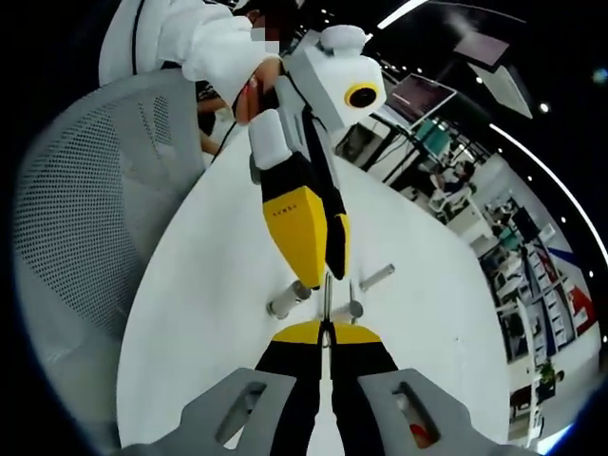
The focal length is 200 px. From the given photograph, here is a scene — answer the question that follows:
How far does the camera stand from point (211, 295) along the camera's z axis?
0.18 m

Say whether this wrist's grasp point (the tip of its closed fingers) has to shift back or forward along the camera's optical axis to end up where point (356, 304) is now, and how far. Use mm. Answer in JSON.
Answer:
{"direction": "forward", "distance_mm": 61}

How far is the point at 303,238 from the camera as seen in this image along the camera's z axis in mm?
102

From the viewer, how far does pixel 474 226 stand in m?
2.54

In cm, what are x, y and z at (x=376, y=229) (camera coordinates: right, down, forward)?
(12.9, -0.5, 41.7)

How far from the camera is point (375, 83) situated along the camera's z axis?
0.373 ft

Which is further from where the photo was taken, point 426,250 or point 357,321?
point 426,250

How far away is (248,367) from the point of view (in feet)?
0.51

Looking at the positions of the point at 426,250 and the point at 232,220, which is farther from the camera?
the point at 426,250

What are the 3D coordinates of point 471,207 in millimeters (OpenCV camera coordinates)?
(2619, -411, 2638)

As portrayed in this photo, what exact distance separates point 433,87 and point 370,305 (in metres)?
0.76

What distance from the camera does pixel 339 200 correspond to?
144mm

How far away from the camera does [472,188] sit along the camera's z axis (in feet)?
10.66

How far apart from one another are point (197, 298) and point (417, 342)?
13.34 inches

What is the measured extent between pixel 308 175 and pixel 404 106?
743 millimetres

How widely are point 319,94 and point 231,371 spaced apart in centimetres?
24.5

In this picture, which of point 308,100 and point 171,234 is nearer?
point 308,100

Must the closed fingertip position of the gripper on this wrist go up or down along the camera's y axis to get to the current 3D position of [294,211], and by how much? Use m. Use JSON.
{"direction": "up", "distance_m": 0.072}

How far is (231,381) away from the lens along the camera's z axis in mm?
47

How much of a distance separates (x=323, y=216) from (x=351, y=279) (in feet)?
0.68

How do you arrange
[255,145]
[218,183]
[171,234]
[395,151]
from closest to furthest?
[255,145] → [171,234] → [218,183] → [395,151]

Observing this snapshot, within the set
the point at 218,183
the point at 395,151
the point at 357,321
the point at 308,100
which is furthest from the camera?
the point at 395,151

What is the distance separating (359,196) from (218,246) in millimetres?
345

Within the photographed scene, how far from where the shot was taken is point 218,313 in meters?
0.17

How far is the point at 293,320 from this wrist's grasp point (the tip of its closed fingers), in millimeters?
98

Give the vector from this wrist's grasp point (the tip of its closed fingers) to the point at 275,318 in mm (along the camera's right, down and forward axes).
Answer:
(-48, 33, 77)

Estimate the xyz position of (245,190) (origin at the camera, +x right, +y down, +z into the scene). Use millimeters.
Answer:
(-110, -64, 294)
